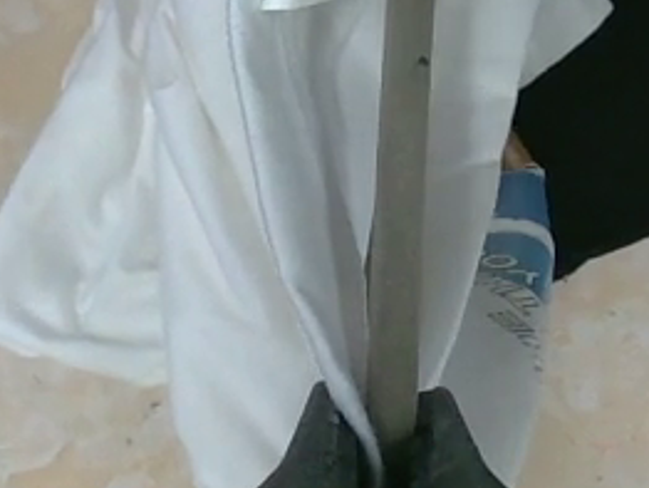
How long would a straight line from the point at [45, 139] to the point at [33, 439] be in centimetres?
12.7 cm
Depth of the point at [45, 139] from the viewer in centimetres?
42.6 cm
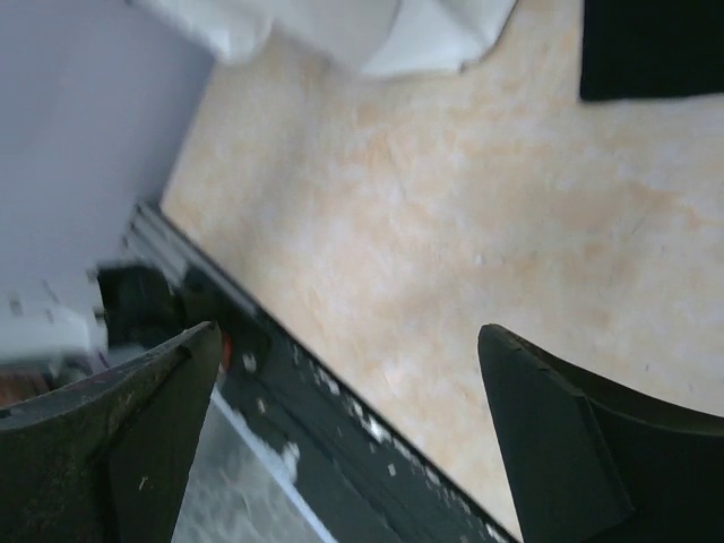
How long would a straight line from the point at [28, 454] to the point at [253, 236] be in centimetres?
49.8 cm
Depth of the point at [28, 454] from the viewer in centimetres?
6.2 cm
